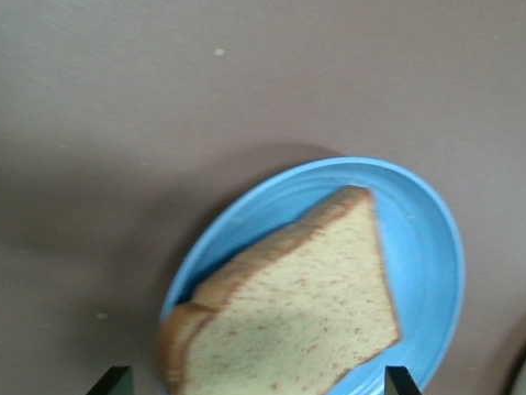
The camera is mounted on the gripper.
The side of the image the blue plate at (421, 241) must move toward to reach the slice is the left.
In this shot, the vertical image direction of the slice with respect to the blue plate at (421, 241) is down.
